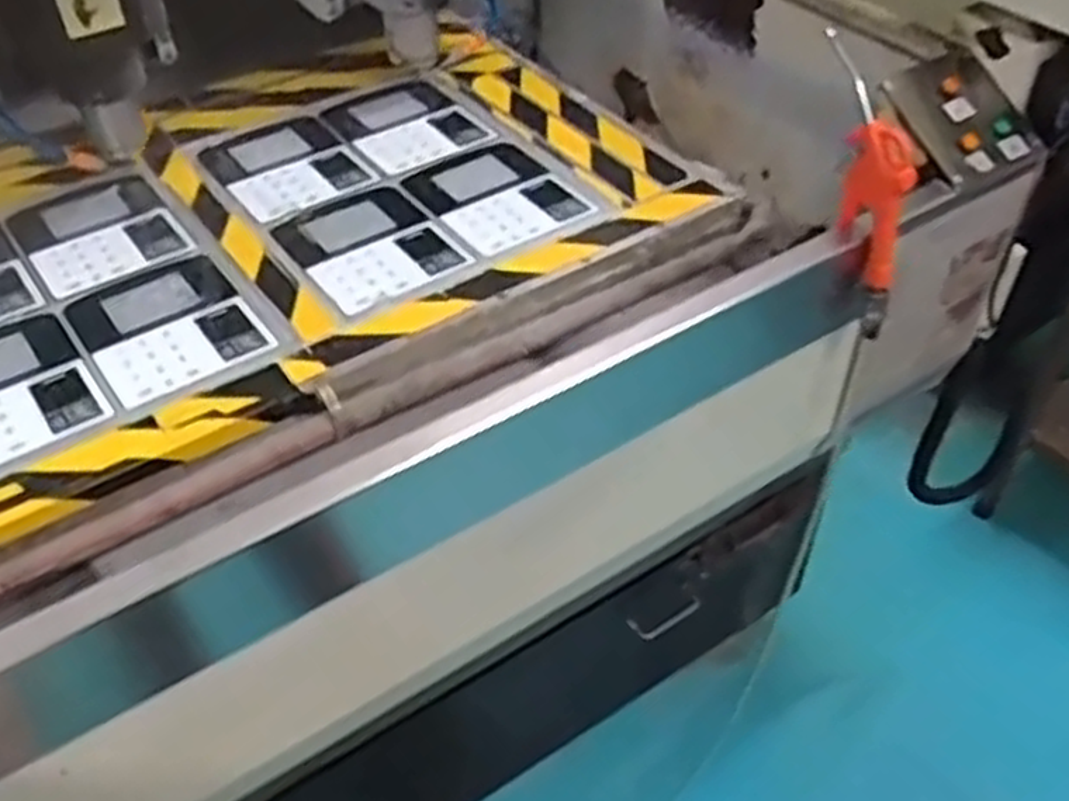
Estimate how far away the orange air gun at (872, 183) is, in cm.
88.0
